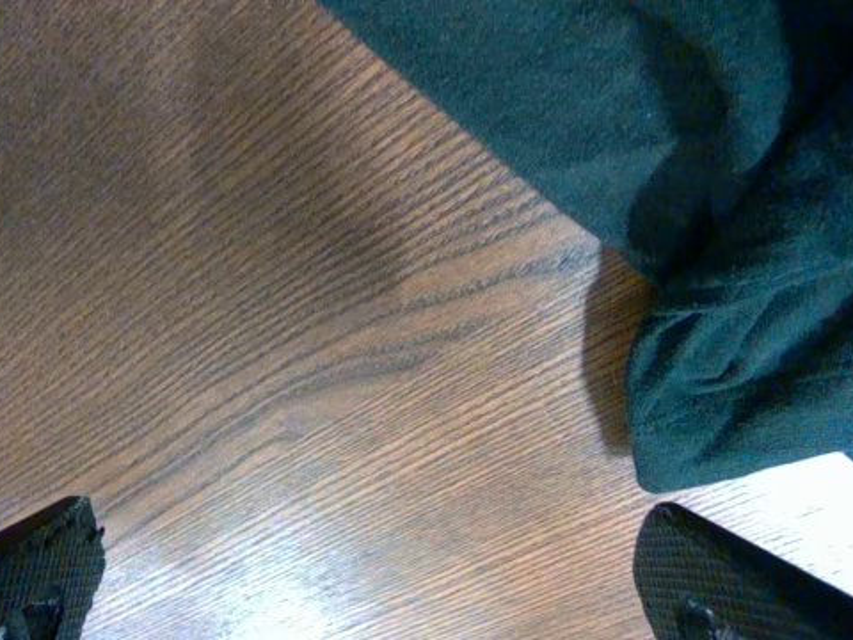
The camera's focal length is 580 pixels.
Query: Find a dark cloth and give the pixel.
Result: (729,178)
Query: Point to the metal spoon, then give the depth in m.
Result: I don't see a metal spoon.
